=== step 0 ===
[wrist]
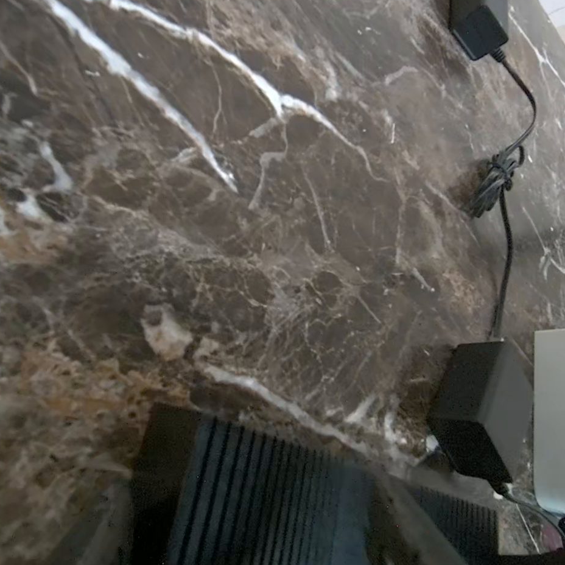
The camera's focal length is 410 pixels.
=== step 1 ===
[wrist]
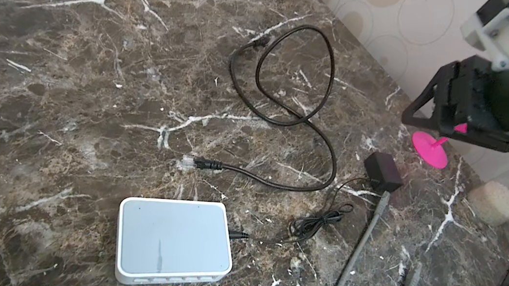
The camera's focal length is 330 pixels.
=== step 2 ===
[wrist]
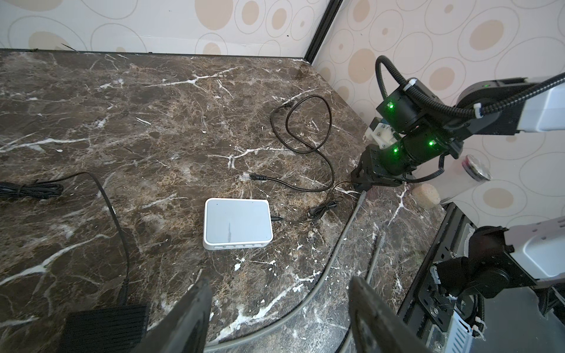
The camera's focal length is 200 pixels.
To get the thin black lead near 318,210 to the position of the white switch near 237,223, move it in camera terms 14.4 centimetres left, 0.2 centimetres down and 9.9 centimetres back.
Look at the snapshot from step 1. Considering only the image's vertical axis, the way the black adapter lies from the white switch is up.
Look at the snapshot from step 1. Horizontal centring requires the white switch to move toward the right.
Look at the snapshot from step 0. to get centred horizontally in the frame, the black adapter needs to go left.
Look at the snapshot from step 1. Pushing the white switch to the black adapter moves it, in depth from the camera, farther
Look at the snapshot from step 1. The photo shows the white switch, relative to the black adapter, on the left.
